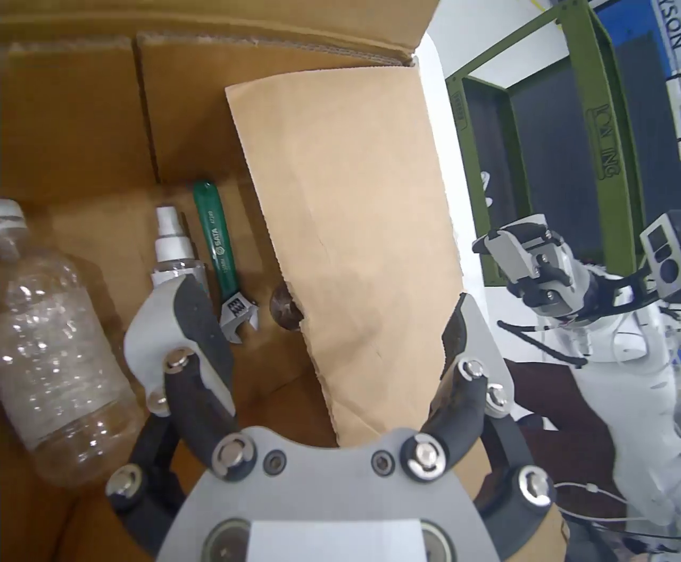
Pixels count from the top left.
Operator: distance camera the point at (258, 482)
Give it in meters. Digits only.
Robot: 0.053
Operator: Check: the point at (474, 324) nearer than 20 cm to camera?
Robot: yes
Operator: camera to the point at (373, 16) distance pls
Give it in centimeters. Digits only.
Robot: 12.3
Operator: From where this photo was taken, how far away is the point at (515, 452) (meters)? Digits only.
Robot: 0.067
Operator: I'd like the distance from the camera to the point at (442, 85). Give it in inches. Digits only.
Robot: 16.8
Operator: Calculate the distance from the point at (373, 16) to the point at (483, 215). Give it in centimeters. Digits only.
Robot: 79.4
